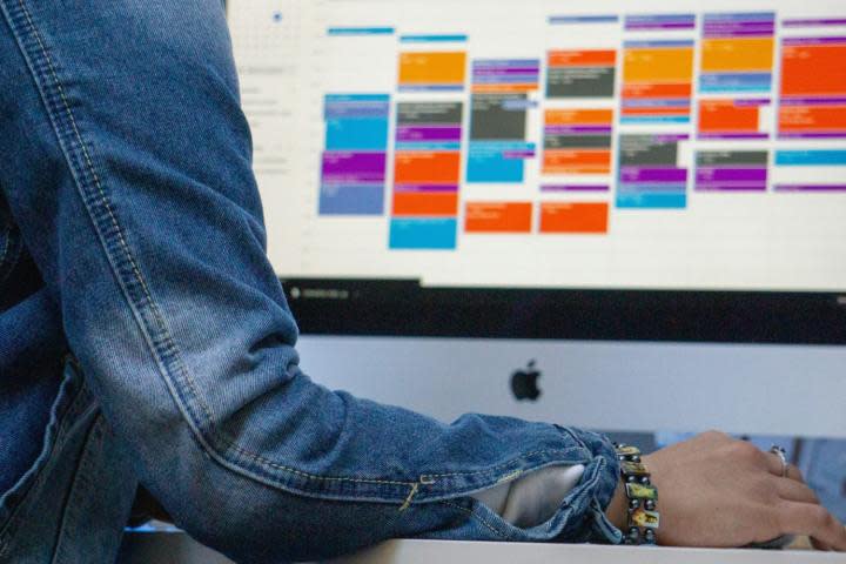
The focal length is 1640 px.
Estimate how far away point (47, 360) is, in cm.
99.0
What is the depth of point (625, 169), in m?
1.335
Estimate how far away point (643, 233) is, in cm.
132.6
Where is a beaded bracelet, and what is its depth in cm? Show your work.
Location: (638, 497)
Opposite edges: (628, 445), (646, 543)
Apparent span = √((646 − 628)² + (543 − 445)²) = 100 px
Actual span ≈ 6.2 cm
Depth = focal length × actual span / apparent span = 1640 × 6.2 / 100 = 101.7 cm
